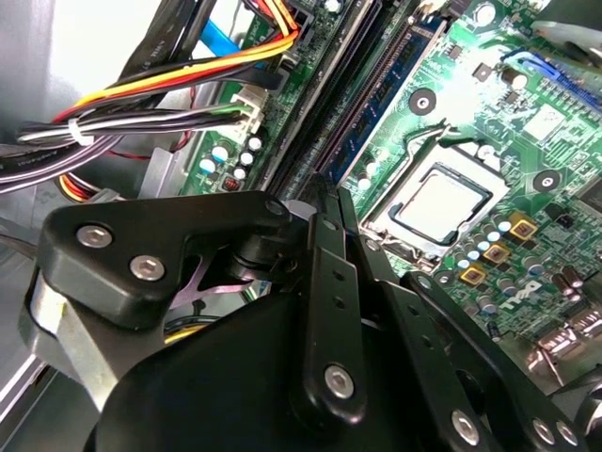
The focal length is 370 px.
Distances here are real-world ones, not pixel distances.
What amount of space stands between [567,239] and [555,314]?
58 millimetres

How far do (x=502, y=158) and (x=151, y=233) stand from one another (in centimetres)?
16.2

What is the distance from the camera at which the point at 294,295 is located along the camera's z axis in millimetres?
93

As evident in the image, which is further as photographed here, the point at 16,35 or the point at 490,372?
the point at 16,35

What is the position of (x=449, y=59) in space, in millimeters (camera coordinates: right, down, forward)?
(62, -68, 153)

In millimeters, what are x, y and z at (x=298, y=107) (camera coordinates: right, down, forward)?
(-1, -51, 166)

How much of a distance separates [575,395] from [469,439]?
0.165m

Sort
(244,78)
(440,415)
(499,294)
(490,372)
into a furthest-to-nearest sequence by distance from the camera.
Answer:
(499,294) → (244,78) → (490,372) → (440,415)

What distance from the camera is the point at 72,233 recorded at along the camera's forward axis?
0.073 metres

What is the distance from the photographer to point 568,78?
0.472 feet

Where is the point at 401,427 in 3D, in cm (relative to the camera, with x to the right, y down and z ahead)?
(1.9, 3.9, 7.1)

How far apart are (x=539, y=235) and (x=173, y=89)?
19.2 cm

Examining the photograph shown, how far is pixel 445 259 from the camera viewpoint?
20.8 centimetres

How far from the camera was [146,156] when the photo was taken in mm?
205

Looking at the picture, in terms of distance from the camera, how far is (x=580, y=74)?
14.0 centimetres

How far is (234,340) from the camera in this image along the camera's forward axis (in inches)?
2.84

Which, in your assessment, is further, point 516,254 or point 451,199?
point 516,254

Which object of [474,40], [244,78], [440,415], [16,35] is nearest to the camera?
[440,415]

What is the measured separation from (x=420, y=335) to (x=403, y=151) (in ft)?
0.359

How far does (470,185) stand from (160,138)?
160 millimetres

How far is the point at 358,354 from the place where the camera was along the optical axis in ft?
0.244

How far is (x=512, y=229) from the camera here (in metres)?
0.188

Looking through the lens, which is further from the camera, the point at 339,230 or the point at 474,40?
the point at 474,40
